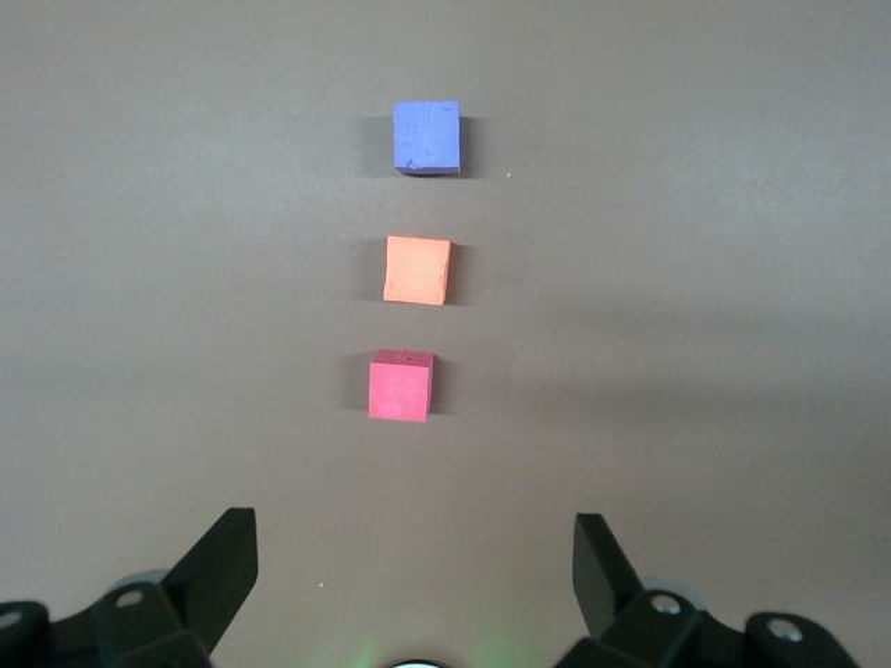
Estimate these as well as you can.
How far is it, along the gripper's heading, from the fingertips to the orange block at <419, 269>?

~36.7 cm

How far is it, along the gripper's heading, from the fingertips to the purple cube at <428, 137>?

~35.4 cm

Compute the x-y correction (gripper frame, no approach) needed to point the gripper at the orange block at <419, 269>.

left: 1.9 cm and up: 9.9 cm

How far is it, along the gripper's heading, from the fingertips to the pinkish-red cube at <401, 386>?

~38.1 cm

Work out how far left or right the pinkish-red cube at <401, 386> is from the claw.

left: 3.9 cm

